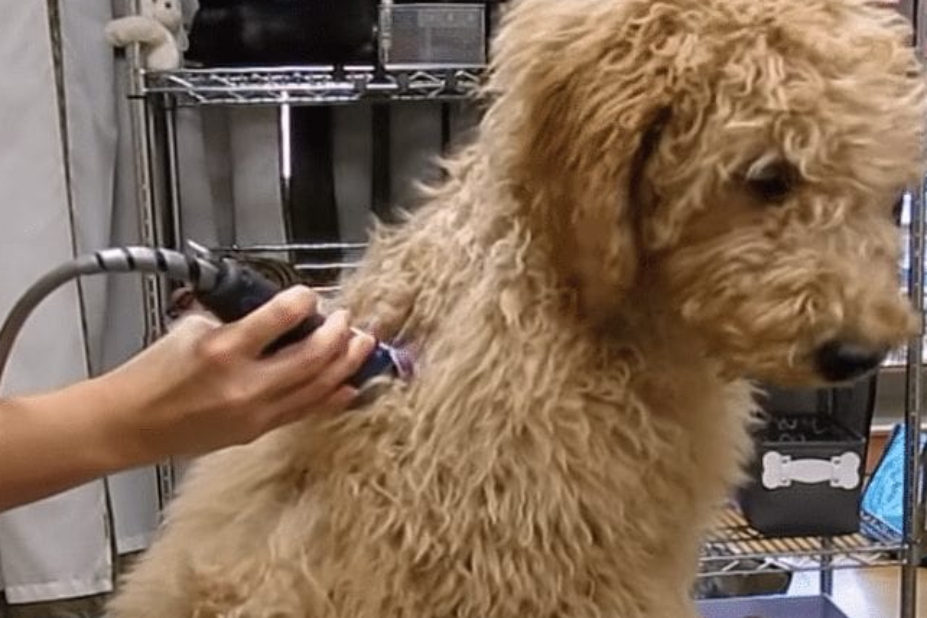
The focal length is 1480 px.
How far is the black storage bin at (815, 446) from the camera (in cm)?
205.3
